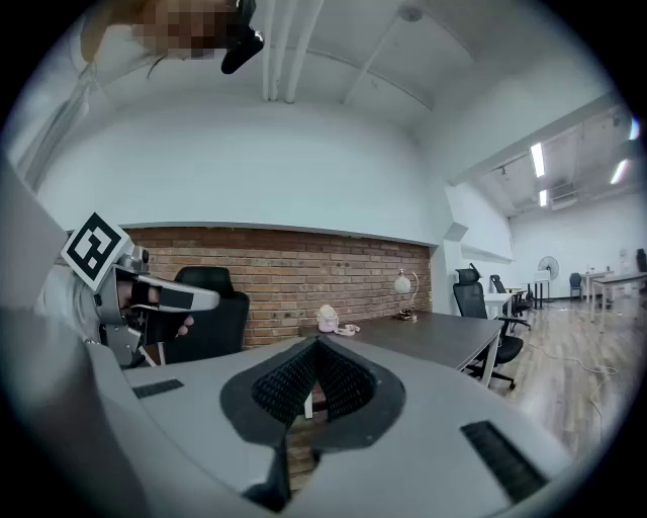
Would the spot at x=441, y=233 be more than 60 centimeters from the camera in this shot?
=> Yes
